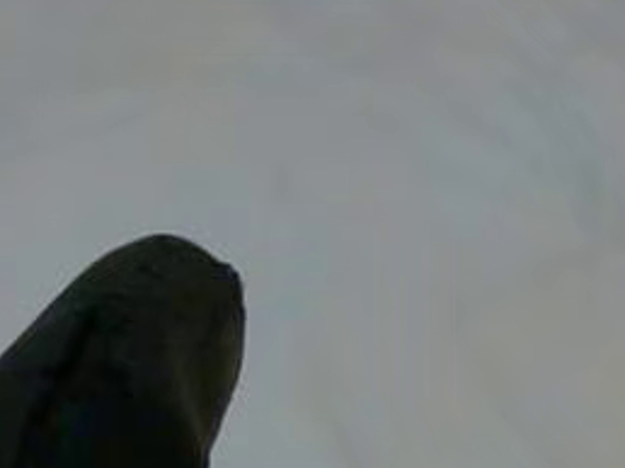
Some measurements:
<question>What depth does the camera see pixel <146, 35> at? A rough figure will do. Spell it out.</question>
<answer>thirty-six centimetres</answer>
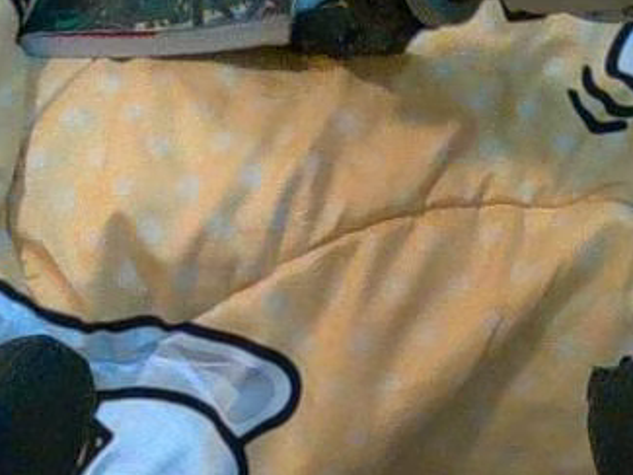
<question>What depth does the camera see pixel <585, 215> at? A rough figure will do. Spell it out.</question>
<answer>thirty-seven centimetres</answer>
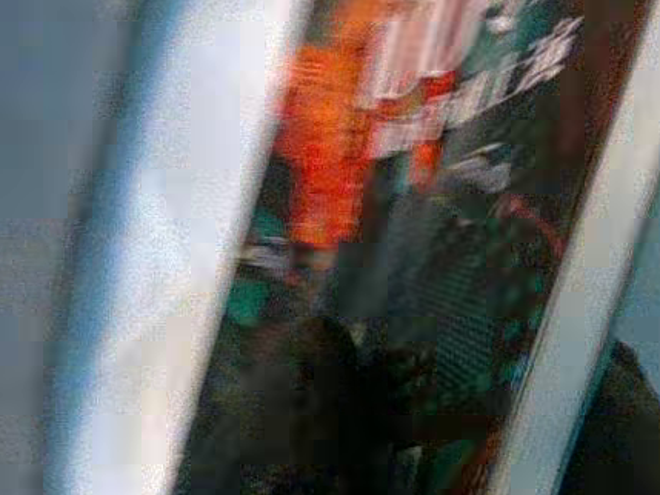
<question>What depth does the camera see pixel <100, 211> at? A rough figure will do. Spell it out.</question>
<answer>twenty-five centimetres</answer>
